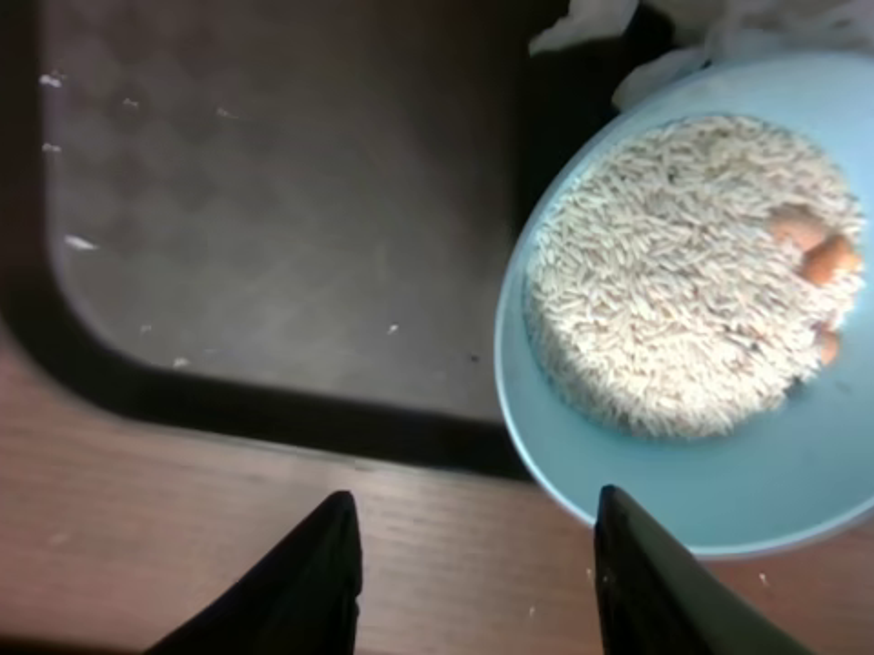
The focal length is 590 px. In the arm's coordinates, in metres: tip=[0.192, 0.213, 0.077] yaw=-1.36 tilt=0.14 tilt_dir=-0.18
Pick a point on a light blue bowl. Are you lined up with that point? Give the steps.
Light blue bowl: pixel (756, 490)
Where the gripper would land: (451, 350)
Offset right in the image ≈ 0.085 m
Offset up in the image ≈ -0.033 m
Image right, in the arm's axes = (cos(yaw), sin(yaw)) = (cos(-1.36), sin(-1.36)) = (0.209, -0.978)
Image up, in the arm's axes = (-sin(yaw), cos(yaw)) = (0.978, 0.209)
Move = offset right · image right + offset up · image up = 0.085 · (0.209, -0.978) + (-0.033) · (0.978, 0.209) = (-0.015, -0.090) m
Target = tip + move = (0.192, 0.213) + (-0.015, -0.090) = (0.177, 0.123) m
Distance to move = √((-0.015)² + (-0.090)²) = 0.091 m
Lined up (within 0.02 m)? 0.091 ≥ 0.02, so no
